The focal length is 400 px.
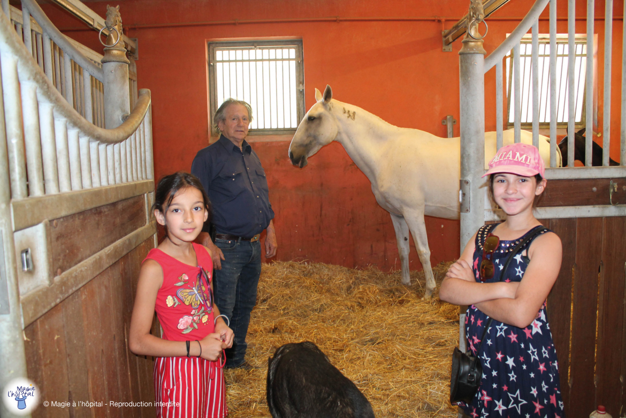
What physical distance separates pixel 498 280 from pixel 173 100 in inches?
178

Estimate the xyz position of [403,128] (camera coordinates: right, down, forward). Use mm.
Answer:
(973, -872, 4312)

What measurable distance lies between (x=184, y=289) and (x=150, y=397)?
0.69m

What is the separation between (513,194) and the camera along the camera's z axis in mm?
1279

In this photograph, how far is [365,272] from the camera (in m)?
4.90

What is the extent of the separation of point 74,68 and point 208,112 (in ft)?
5.45

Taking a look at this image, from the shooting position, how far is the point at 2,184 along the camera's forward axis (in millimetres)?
737

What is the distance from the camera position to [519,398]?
4.12 feet

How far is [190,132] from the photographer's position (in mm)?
4930

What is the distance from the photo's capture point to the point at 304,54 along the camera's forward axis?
4.86 m

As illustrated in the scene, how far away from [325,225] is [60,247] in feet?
13.7

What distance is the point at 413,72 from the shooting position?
16.1 ft

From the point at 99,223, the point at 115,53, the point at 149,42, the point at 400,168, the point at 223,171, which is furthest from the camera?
the point at 149,42

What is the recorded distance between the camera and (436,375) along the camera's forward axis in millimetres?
2680

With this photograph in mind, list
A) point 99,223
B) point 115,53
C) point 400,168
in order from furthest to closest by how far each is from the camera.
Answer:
point 400,168 > point 115,53 > point 99,223

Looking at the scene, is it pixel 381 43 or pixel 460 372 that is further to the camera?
pixel 381 43

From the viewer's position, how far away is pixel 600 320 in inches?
70.3

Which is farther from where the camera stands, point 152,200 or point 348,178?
point 348,178

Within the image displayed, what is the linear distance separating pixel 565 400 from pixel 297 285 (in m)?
2.93

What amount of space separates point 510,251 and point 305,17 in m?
4.34

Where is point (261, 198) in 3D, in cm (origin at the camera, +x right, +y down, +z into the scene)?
(-34, -7, 264)

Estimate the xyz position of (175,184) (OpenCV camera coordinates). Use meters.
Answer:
(-0.49, -0.09, 1.42)

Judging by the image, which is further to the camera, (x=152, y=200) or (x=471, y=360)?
(x=152, y=200)
